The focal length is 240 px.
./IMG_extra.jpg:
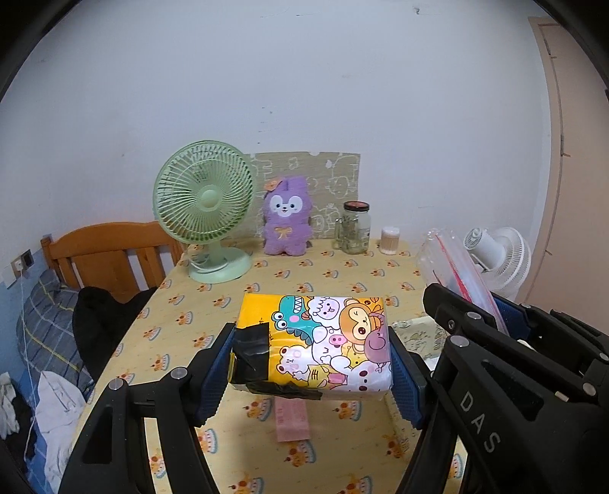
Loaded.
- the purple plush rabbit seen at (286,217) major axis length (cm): 22.5
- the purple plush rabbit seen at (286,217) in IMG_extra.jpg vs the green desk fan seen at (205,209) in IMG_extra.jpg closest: green desk fan
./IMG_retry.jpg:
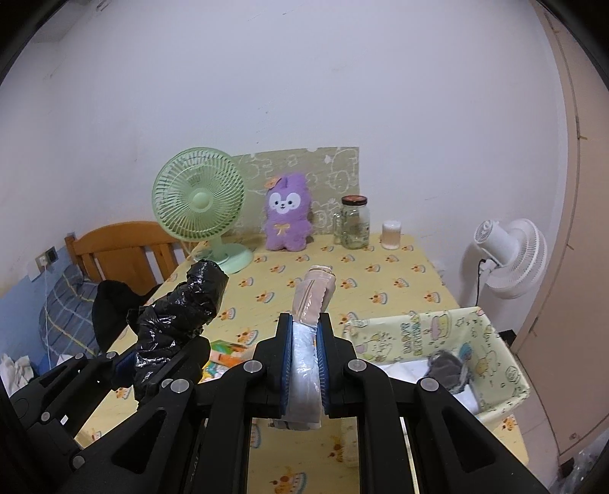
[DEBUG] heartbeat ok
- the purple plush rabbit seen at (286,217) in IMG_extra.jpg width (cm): 13.1
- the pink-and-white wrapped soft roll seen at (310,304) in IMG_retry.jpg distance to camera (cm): 11.7
